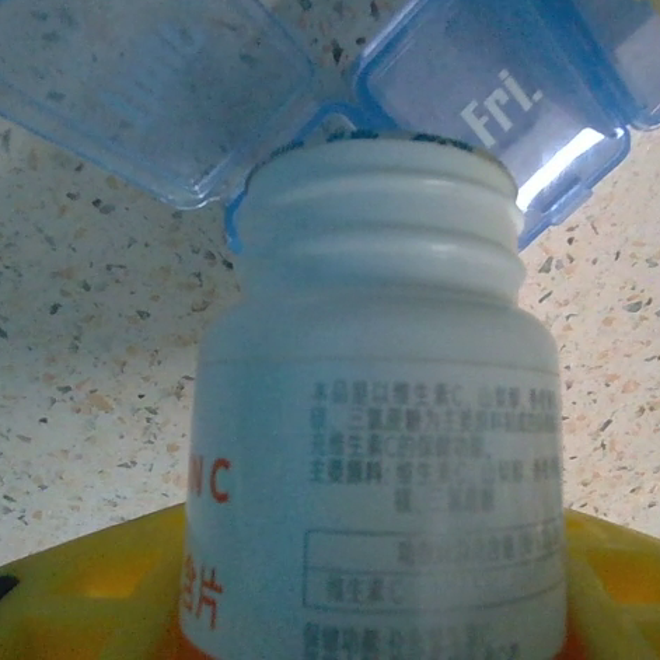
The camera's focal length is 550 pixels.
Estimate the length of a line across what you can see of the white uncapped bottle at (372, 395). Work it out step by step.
True size ≈ 4.7 cm
Edge pixels: (195, 395), (559, 395)
Apparent size = 559 - 195 = 364 px
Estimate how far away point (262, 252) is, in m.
0.070
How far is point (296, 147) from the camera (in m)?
0.069
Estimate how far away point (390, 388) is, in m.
0.059
